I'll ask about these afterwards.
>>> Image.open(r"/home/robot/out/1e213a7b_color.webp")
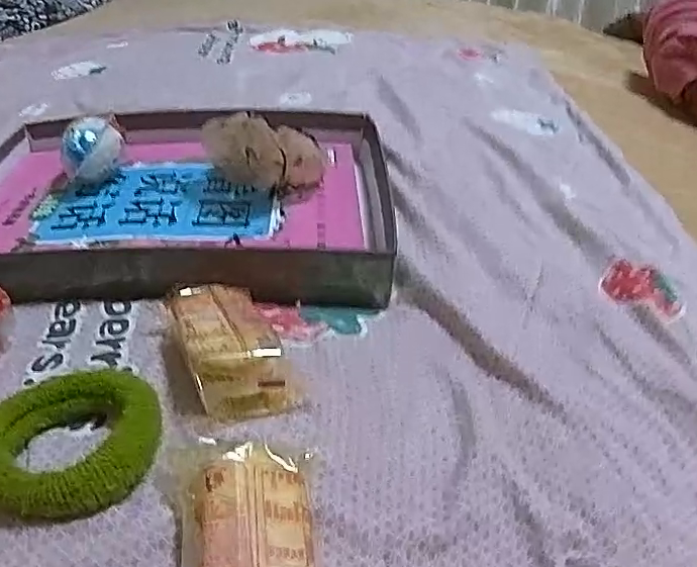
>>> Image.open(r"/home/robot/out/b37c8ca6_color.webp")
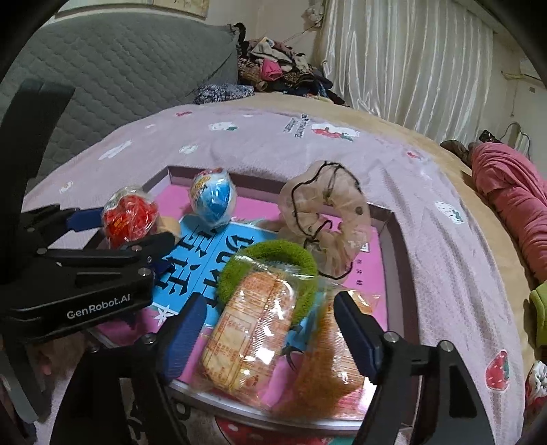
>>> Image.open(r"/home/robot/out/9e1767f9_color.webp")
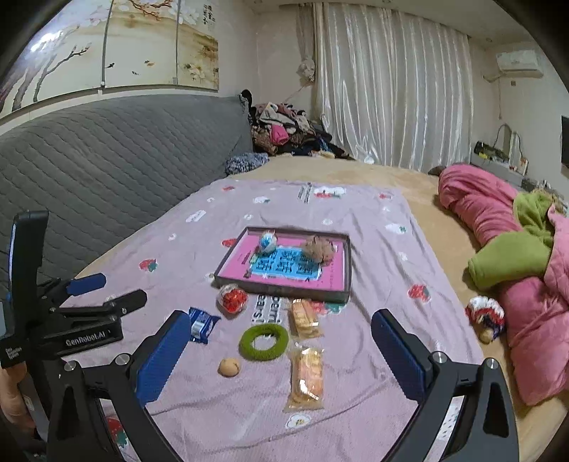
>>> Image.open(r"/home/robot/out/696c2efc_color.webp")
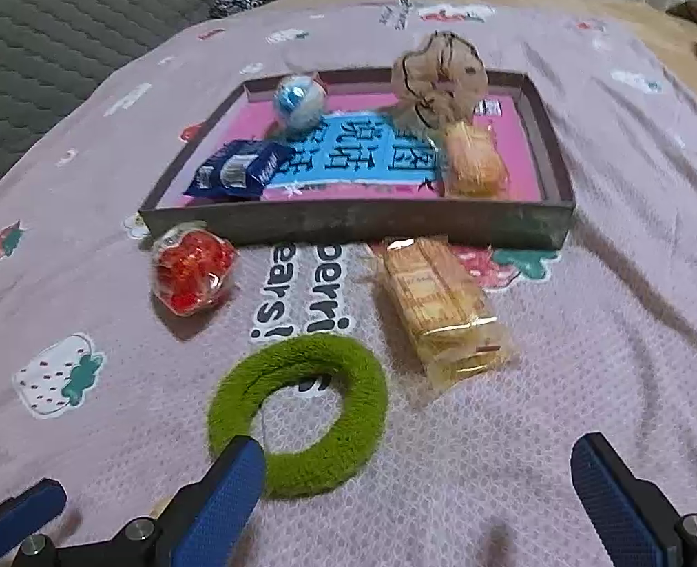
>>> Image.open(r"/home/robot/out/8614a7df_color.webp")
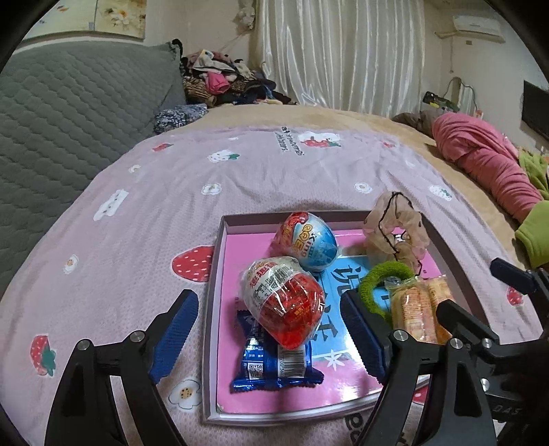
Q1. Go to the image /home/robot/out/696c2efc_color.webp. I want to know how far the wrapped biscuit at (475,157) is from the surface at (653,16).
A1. 1.265m

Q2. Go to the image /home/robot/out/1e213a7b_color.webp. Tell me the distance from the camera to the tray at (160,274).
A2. 0.336m

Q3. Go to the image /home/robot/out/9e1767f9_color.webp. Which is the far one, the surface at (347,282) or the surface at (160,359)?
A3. The surface at (347,282)

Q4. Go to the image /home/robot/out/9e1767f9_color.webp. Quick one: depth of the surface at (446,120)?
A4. 1.874m

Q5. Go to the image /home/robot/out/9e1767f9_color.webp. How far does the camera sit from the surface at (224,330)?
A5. 0.384m

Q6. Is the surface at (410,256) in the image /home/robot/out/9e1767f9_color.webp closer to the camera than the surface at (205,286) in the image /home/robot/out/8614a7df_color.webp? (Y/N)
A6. N

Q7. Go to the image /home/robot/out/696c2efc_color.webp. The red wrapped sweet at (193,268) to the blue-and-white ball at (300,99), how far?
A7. 0.195m

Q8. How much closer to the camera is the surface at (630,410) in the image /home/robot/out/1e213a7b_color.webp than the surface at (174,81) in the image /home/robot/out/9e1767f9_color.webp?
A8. 0.720m

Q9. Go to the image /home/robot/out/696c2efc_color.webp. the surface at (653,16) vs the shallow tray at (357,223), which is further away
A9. The surface at (653,16)

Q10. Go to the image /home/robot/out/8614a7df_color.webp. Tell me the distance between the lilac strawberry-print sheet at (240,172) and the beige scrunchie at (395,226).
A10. 0.293m

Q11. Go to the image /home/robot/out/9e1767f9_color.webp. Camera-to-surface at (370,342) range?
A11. 0.336m

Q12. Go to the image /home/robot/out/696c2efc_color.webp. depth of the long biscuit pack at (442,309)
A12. 0.181m

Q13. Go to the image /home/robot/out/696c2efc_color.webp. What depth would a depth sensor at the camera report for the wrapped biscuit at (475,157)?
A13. 0.270m

